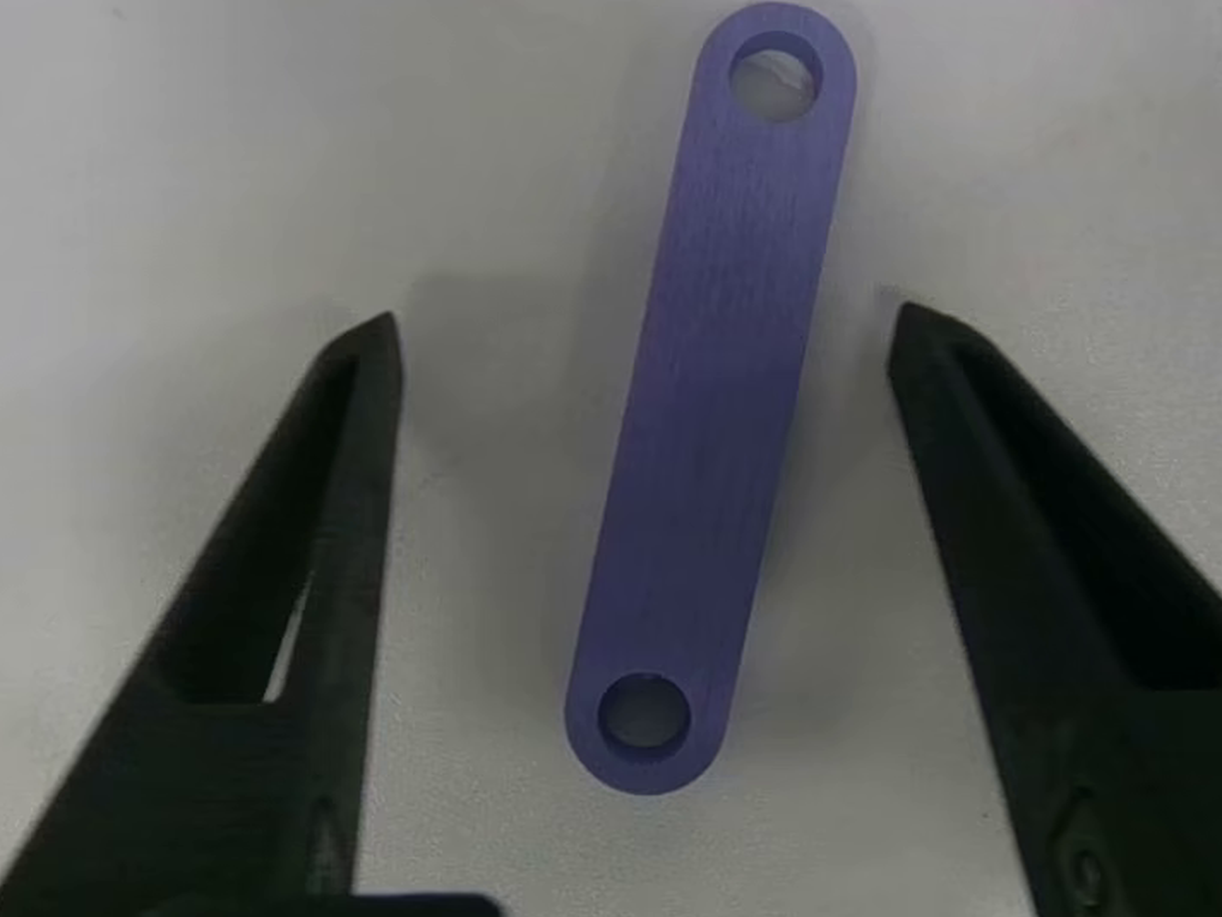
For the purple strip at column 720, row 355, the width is 0.018 m.
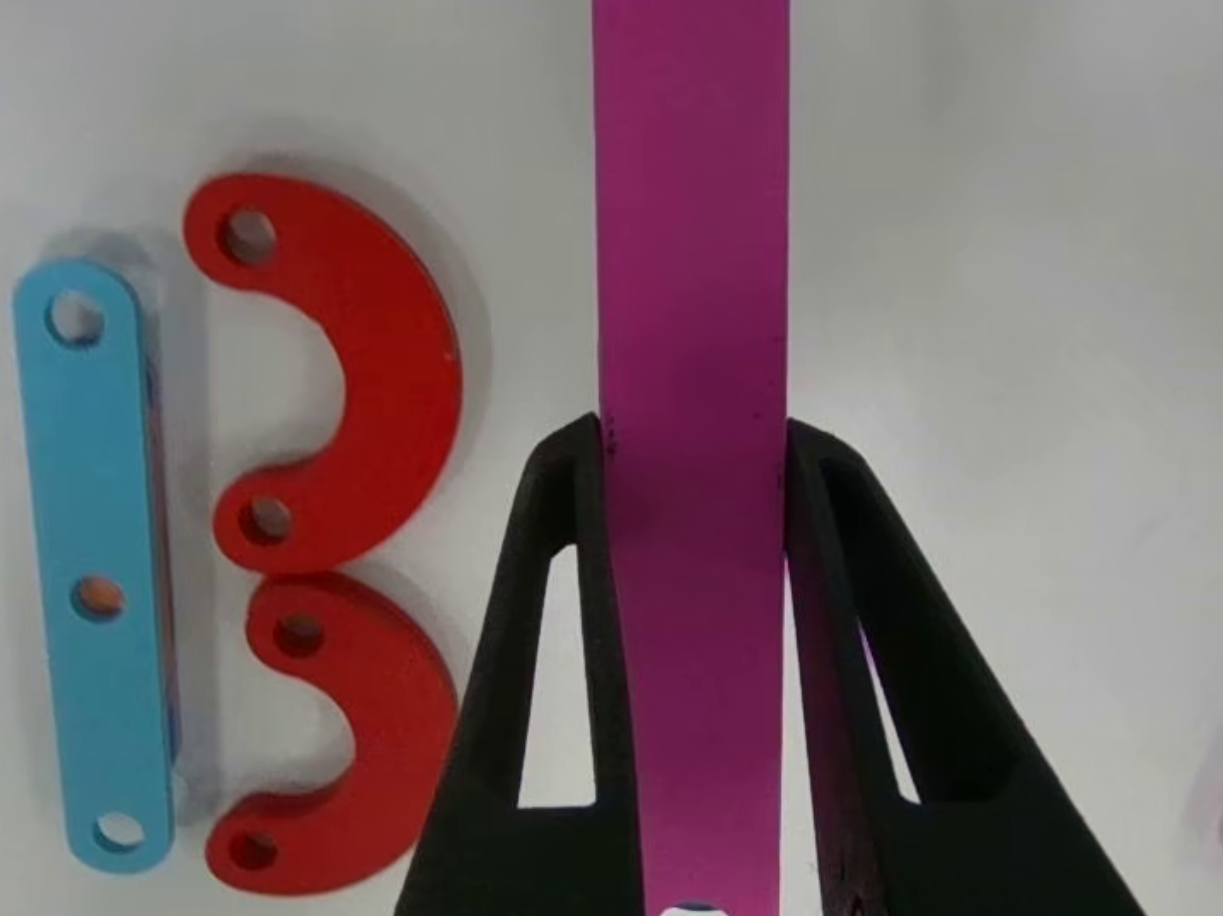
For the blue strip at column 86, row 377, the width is 0.021 m.
